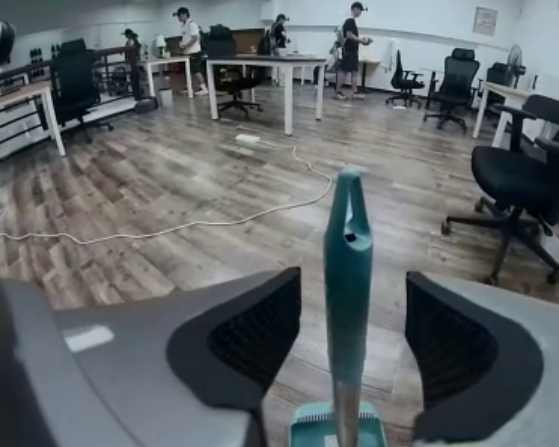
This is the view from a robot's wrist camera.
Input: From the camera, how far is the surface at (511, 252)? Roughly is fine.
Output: 81 cm
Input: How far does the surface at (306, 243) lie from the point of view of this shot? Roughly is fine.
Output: 111 cm
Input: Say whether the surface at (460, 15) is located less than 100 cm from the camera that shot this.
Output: nope
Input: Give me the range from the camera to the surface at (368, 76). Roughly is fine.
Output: 403 cm
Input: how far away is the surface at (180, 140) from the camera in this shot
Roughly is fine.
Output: 223 cm
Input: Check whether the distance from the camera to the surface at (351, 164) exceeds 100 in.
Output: nope
